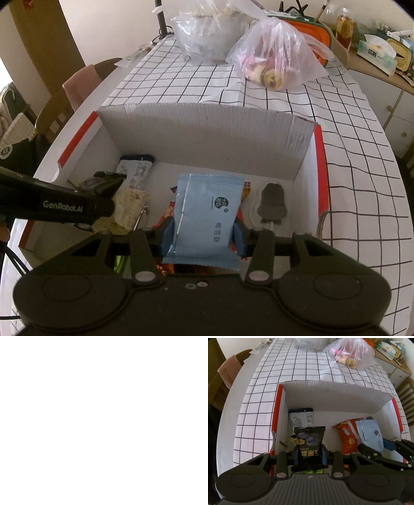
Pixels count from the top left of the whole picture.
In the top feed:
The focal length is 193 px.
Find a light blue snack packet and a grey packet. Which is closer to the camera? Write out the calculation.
Light blue snack packet: pixel (207, 212), depth ≈ 13.2 cm
Grey packet: pixel (273, 204), depth ≈ 22.3 cm
Compare the depths: 13.2 < 22.3
Closer: light blue snack packet
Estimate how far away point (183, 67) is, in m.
0.47
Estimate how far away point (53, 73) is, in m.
1.38
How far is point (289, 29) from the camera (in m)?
0.26
